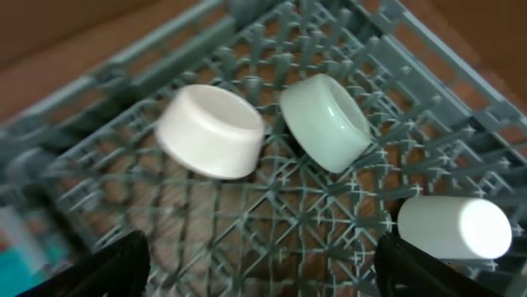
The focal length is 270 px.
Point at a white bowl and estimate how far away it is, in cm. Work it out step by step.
Position in the image: (209, 131)
Opposite edges: (162, 113), (261, 149)
Size in the image = sqrt((261 - 162)^2 + (149 - 113)^2) = 105 px
Physical size: about 10.5 cm
Distance from the camera = focal length * physical size / size in the image = 270 * 10.5 / 105 = 27.0 cm
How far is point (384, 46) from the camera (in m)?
0.373
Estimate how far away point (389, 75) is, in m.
0.395
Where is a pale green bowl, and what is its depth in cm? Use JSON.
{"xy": [324, 122], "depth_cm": 26.1}
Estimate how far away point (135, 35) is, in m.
0.406
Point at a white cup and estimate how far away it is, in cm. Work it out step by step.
Position in the image: (457, 227)
Opposite edges: (454, 196), (454, 259)
Size in the image = 259 - 196 = 63 px
Physical size: about 6.4 cm
Distance from the camera = focal length * physical size / size in the image = 270 * 6.4 / 63 = 27.4 cm
